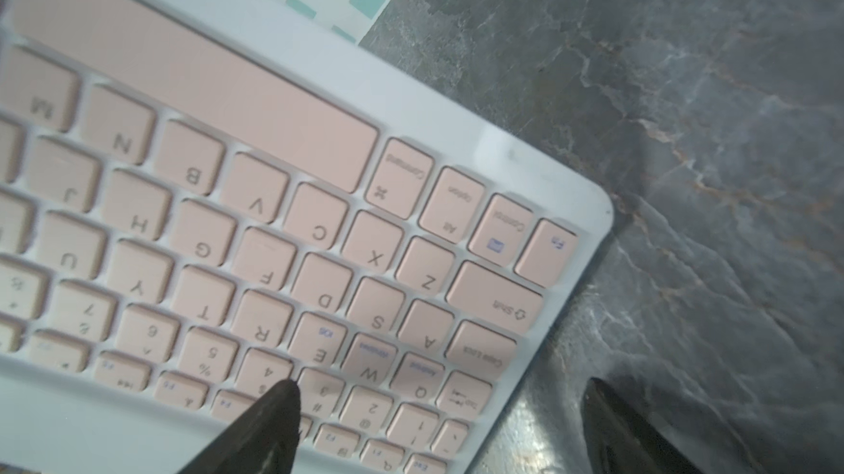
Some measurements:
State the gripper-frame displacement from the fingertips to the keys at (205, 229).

The TCP reaches the keys at (205, 229) after a tool-frame translation of 2.7 in to the left, 1.7 in up and 0.8 in forward.

